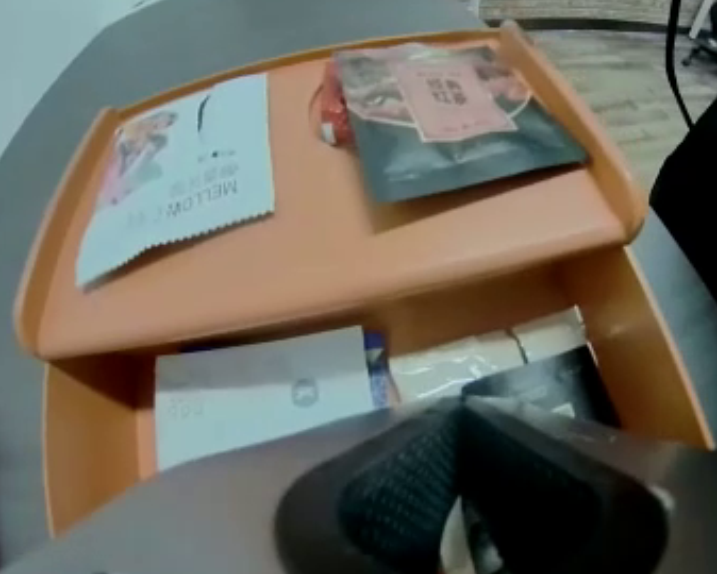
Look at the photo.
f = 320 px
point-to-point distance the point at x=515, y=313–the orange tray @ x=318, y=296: 9 centimetres
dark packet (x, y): x=456, y=130
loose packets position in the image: x=264, y=387
